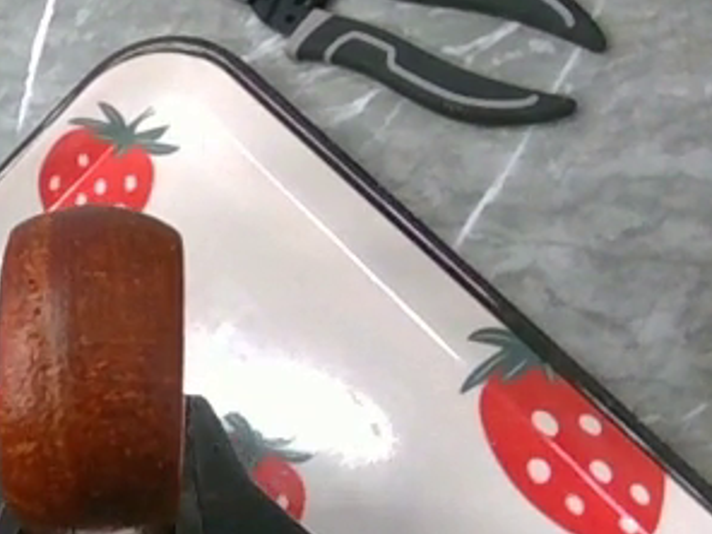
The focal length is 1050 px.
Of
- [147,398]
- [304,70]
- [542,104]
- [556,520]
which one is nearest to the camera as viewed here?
[147,398]

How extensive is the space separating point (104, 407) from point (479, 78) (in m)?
0.310

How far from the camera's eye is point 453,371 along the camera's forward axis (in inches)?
14.36

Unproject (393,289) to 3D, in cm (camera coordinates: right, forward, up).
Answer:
(1.1, 37.5, -0.8)

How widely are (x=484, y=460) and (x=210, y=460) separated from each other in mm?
256

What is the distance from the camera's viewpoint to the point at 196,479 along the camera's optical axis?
104 millimetres

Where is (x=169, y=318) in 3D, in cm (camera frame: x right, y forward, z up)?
(-1.6, 8.9, -0.4)

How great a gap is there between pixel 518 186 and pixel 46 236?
0.303 m

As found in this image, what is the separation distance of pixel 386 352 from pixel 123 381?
286 mm

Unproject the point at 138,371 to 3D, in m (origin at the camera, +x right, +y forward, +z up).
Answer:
(-0.018, 0.086, -0.009)

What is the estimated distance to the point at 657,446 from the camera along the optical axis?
13.30 inches

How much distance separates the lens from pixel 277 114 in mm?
386

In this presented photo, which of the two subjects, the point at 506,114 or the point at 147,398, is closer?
the point at 147,398

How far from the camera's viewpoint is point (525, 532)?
13.75 inches

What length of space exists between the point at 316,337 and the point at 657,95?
142mm

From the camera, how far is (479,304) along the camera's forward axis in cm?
36.6

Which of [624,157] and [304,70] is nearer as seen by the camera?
[624,157]

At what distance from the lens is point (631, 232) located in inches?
14.53

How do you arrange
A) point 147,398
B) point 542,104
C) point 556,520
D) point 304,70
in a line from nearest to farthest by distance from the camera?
point 147,398
point 556,520
point 542,104
point 304,70

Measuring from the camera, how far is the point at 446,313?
370 millimetres

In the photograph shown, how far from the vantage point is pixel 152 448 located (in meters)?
0.087

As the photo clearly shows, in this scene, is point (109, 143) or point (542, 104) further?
point (109, 143)

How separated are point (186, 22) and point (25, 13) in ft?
0.245
